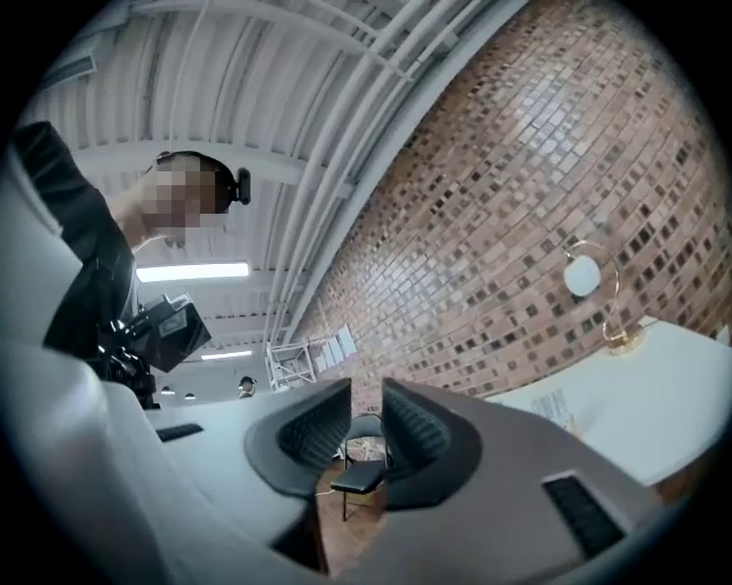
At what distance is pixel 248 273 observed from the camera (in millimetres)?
1620

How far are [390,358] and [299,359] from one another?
245.9 cm

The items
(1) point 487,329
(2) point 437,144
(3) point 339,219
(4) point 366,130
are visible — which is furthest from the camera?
(3) point 339,219

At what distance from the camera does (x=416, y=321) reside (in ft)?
3.45

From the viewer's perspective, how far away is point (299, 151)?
1.31 meters

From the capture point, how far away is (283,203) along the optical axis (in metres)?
1.73

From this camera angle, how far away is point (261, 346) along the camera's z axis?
13.254 ft

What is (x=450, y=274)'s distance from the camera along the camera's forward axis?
0.87 meters

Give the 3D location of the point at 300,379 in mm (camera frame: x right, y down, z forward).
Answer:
(-1097, 1509, 2623)

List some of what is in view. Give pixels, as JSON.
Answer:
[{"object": "card stand", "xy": [554, 408]}]

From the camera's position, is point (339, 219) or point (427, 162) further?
point (339, 219)

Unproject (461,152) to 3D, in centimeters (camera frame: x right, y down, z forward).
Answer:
(53.6, -77.2, 73.6)

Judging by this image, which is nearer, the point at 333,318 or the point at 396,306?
the point at 396,306

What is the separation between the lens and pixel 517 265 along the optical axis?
60.3 cm

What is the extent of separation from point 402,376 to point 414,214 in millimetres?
1117

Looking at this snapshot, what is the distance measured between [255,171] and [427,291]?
5.241 ft

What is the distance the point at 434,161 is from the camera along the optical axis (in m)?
0.88

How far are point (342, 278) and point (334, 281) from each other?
18.2cm
